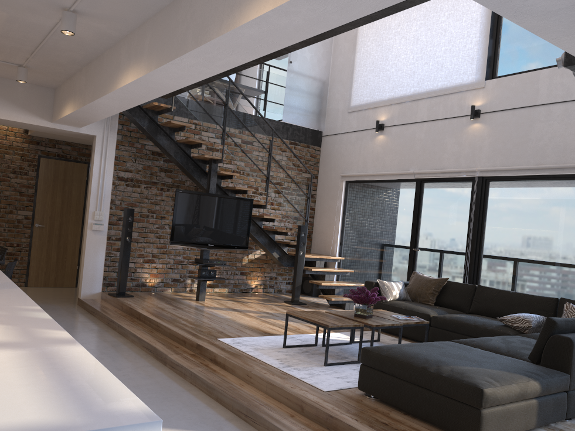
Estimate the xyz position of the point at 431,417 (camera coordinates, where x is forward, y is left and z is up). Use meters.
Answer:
(3.18, -0.88, -1.25)

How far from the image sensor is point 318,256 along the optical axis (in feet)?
27.4

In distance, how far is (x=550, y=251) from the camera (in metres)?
6.00

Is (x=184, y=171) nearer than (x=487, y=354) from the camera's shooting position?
No

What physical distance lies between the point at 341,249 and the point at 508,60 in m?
3.85

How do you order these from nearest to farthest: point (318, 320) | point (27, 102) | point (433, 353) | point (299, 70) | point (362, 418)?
point (362, 418)
point (433, 353)
point (318, 320)
point (27, 102)
point (299, 70)

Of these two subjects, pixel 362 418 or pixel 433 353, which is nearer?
pixel 362 418

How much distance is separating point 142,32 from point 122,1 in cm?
39

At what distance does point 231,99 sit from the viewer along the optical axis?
7267 mm

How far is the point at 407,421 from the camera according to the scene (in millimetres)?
3255

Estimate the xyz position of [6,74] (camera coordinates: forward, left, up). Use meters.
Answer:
(6.30, 3.40, 1.70)

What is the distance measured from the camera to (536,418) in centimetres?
325

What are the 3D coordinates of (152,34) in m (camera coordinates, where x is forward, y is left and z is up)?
(4.00, 1.03, 1.38)

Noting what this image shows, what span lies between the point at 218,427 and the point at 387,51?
6658mm

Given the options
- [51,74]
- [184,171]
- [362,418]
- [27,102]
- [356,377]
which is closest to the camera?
[362,418]

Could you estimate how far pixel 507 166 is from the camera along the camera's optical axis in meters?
6.44

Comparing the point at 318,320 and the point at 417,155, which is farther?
the point at 417,155

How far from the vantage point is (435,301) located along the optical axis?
6345 mm

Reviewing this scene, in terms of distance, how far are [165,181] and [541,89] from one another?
5.16 meters

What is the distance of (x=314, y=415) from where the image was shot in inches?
132

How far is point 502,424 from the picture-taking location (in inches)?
120

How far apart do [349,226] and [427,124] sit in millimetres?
2169

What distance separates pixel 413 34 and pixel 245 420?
6398mm
